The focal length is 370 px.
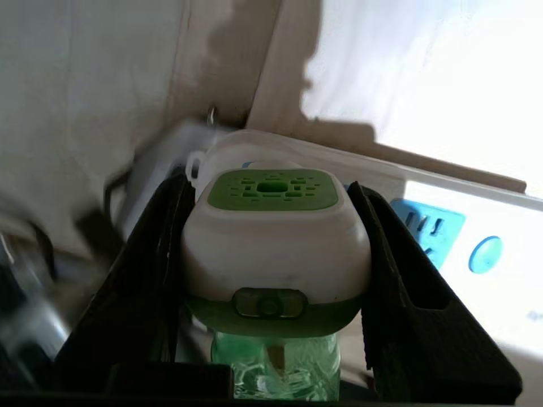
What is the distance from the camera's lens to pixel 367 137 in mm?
210

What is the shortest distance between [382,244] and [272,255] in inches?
1.08

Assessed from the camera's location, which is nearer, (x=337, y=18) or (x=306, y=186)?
(x=306, y=186)

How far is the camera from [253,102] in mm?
208

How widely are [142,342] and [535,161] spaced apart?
23.3cm

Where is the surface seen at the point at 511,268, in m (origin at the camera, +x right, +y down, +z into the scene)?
(0.127, 0.035, 0.206)

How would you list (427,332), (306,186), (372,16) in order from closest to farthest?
(427,332) → (306,186) → (372,16)

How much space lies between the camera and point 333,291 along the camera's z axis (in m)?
0.083

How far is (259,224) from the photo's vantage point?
0.082 meters

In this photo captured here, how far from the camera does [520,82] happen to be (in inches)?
7.87

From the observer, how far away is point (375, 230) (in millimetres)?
94

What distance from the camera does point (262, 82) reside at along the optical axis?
0.203 metres

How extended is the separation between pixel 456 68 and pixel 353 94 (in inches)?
2.10

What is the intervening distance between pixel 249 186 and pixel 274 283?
0.088ft

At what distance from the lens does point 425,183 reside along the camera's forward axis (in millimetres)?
187

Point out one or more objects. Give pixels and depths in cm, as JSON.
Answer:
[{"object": "power strip", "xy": [495, 255], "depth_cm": 20.0}]

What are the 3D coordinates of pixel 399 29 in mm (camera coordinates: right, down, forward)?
(64, -88, 189)

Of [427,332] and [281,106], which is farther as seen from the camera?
[281,106]
